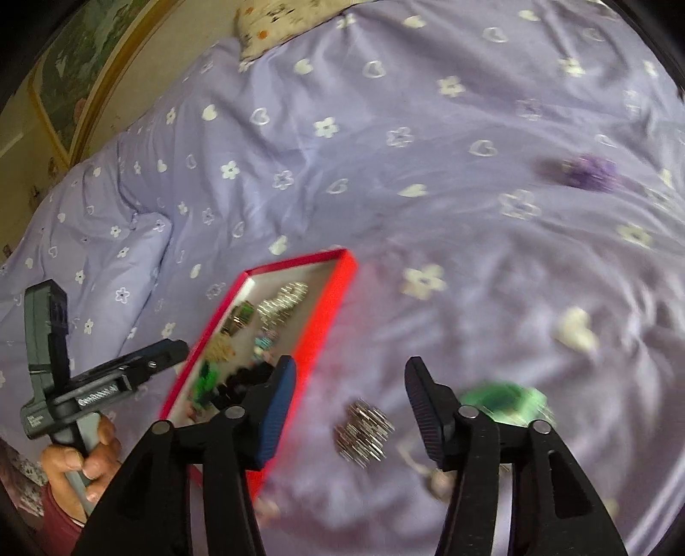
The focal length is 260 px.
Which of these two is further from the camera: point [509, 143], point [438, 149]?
point [438, 149]
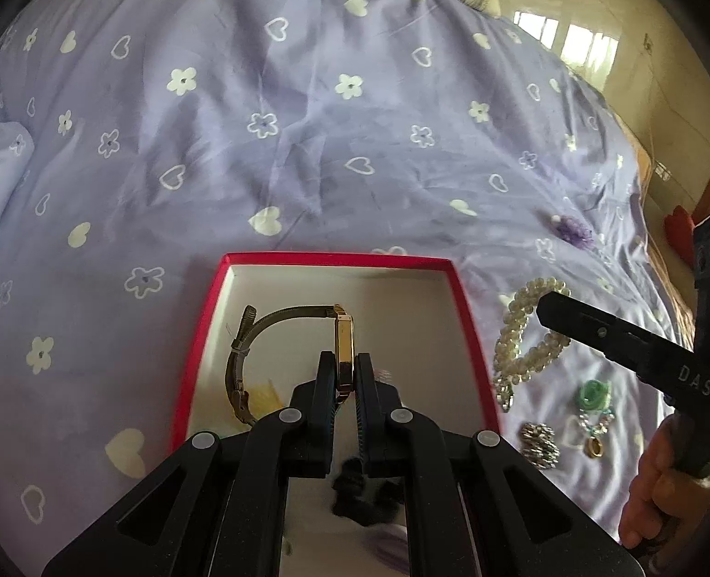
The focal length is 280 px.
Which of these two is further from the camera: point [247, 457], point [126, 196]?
point [126, 196]
